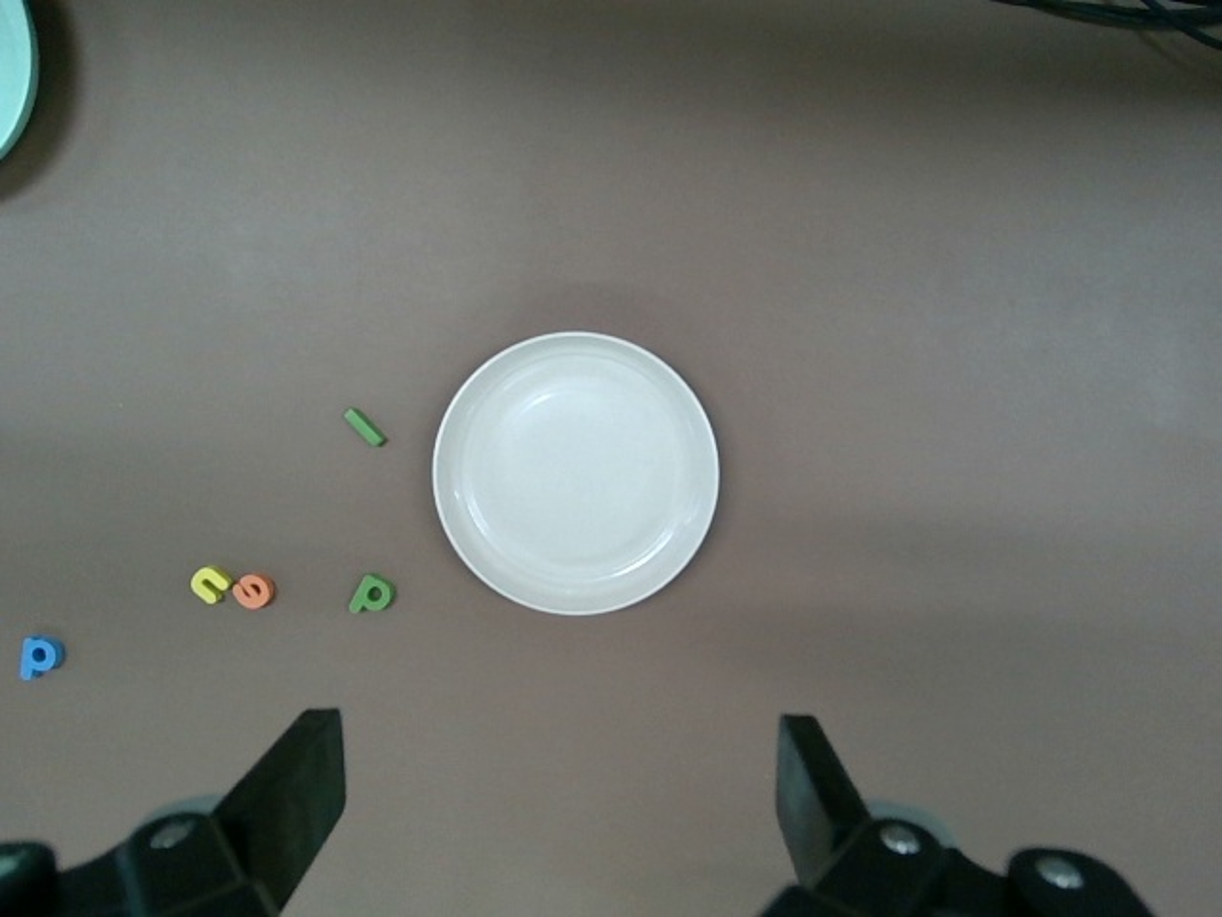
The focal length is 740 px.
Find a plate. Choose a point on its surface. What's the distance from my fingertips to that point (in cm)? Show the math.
Where the fingertips would meet: at (567, 730), depth ≈ 16.4 cm
Plate: at (575, 457), depth ≈ 53.2 cm
Forward = object depth - fingertip depth = 53.2 - 16.4 = 36.8 cm
Right of the fingertips ≈ -1.8 cm
Down from the fingertips ≈ -6.3 cm
Total distance = √(forward² + right² + down²) = √(36.8² + (-1.8)² + (-6.3)²) = 37.4 cm
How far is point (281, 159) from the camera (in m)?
0.512
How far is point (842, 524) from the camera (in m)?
0.538
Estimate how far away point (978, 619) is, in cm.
54.6
